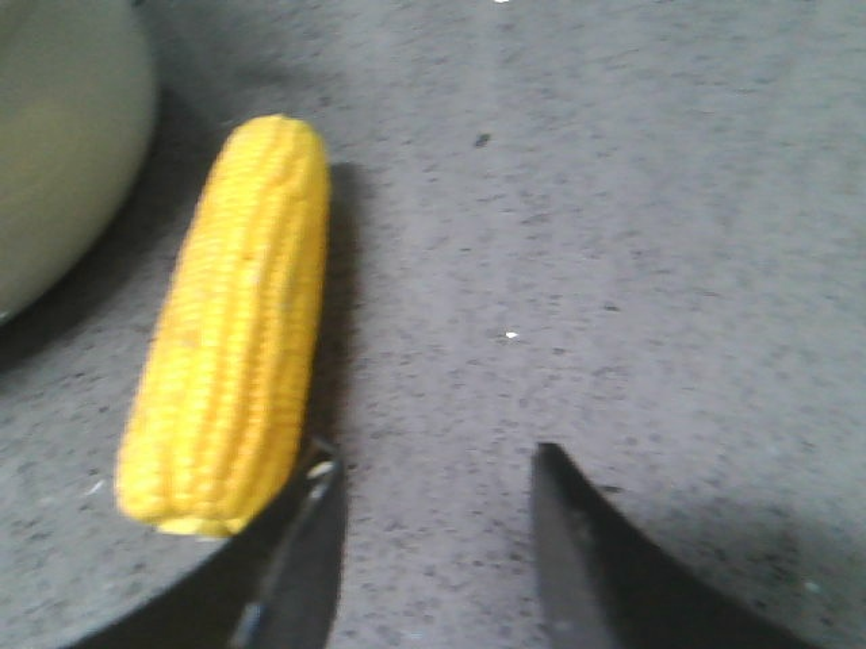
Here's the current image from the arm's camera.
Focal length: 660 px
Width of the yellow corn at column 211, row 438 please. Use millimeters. Roughly 50 millimeters
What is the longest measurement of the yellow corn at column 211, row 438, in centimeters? Roughly 15.5 centimeters
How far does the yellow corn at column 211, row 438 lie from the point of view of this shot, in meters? Roughly 0.189 meters
